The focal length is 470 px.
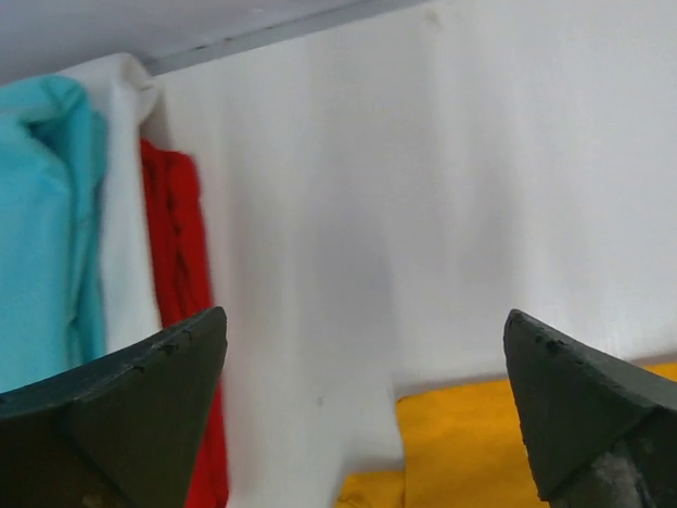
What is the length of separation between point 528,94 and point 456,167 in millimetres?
50

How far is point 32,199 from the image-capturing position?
0.221 m

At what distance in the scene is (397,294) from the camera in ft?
0.806

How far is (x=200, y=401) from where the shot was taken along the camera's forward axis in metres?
0.128

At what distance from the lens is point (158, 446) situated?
105mm

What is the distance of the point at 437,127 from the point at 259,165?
10.4cm

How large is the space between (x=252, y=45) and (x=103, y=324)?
0.177 meters

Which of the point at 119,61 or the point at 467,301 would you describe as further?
the point at 119,61

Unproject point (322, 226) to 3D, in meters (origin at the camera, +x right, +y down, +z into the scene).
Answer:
(-0.008, -0.015, 0.261)

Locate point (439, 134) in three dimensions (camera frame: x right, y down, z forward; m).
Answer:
(0.053, -0.063, 0.242)

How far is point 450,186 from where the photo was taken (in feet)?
0.786

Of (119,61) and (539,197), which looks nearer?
(539,197)

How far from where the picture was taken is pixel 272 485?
263mm

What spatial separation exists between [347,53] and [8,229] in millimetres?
190

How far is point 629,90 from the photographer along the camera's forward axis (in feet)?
0.703

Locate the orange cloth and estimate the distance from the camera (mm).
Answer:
(464, 456), 228 mm

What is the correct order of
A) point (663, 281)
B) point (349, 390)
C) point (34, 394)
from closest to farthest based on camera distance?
point (34, 394)
point (663, 281)
point (349, 390)

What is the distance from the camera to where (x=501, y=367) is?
22.7cm
